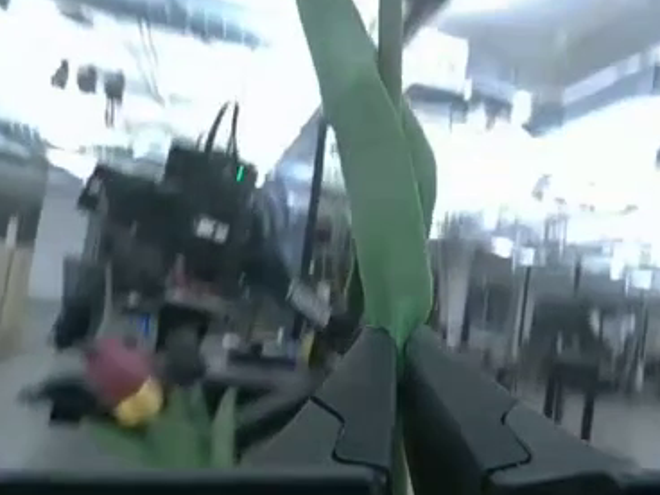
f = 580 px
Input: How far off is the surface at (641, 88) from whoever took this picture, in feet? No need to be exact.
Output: 13
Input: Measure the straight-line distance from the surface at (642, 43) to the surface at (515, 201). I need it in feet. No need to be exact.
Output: 5
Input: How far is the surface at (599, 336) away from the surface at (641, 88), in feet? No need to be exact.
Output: 6
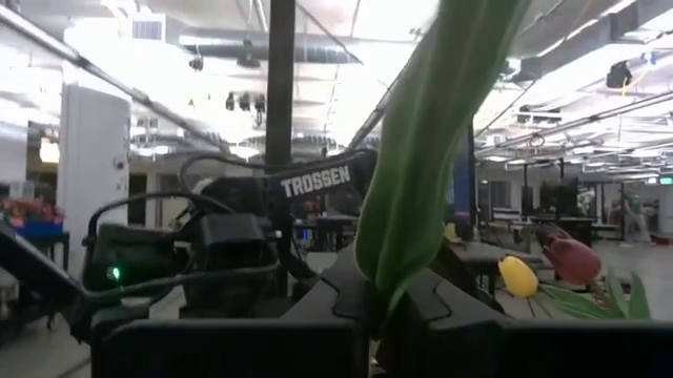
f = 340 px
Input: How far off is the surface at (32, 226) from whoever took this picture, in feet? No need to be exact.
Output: 8
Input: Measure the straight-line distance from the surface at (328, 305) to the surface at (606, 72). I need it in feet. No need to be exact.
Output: 18
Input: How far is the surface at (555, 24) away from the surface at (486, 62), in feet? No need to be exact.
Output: 15
